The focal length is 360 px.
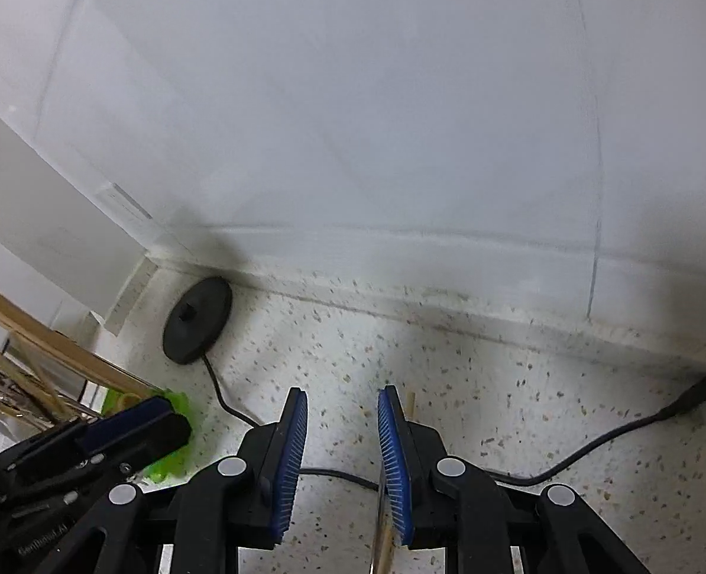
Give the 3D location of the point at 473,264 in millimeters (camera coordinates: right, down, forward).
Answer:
(92, -18, 268)

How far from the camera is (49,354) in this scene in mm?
296

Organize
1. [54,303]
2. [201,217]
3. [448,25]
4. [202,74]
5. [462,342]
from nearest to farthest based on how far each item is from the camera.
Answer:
[448,25] < [202,74] < [462,342] < [201,217] < [54,303]

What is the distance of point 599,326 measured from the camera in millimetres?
238

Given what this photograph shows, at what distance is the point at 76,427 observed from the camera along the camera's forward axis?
153mm

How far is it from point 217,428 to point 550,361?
0.391 m

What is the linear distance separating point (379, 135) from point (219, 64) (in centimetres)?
11.2

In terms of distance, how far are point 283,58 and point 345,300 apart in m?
0.282

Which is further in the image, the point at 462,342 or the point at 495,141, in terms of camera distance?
the point at 462,342

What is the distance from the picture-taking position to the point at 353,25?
0.137 m

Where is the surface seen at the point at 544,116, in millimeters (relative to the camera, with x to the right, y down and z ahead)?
(86, -78, 135)

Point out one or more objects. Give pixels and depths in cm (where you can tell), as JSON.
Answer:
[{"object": "plug", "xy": [695, 395]}, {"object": "chopsticks", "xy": [379, 573], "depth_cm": 24.1}]

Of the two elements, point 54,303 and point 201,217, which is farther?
point 54,303

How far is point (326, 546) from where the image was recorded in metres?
0.277

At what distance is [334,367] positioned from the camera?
1.287 feet

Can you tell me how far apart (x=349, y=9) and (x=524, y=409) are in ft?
1.011

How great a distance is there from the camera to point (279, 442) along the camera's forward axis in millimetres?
89

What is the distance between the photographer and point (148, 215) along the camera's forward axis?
52.0cm
